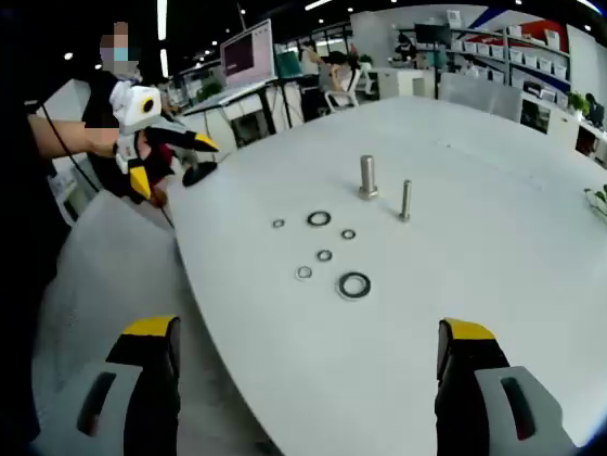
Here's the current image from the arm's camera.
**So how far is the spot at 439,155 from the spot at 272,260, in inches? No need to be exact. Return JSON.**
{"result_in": 16}

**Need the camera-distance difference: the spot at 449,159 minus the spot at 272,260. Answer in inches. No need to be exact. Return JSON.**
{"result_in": 4}

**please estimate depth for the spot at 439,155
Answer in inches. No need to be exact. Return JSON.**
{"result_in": 16}

